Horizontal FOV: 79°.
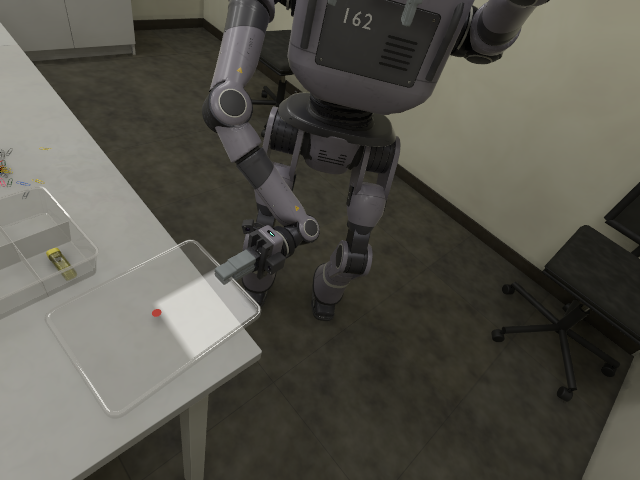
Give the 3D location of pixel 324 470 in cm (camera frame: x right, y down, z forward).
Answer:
(1.4, 73.3, 122.5)

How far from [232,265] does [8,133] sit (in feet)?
2.07

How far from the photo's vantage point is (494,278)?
2.03 m

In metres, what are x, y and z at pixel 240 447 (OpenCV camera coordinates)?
(-0.251, 0.655, 1.215)

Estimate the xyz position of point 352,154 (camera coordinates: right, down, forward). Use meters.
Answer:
(0.095, -0.250, 1.127)

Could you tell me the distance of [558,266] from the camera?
1.43m

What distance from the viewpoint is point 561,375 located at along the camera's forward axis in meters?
1.70

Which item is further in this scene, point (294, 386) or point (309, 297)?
point (309, 297)

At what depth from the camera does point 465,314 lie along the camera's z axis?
1.81 meters

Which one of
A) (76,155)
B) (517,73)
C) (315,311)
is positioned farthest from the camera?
(517,73)

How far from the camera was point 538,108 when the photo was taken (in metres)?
1.78

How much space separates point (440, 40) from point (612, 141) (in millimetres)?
1297

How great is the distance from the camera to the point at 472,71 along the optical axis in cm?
192.9

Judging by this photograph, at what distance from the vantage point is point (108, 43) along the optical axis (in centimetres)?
263.4

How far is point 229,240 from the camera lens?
1.79 meters

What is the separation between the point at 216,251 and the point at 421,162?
1347mm

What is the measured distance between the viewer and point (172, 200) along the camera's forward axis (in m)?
1.89

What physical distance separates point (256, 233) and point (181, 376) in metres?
0.28

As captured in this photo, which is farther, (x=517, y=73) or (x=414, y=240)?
(x=414, y=240)

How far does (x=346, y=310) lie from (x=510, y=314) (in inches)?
33.20

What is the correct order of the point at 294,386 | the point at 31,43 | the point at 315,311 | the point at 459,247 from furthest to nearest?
the point at 31,43 → the point at 459,247 → the point at 315,311 → the point at 294,386

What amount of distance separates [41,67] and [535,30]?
2799mm

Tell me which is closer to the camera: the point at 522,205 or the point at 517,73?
the point at 517,73
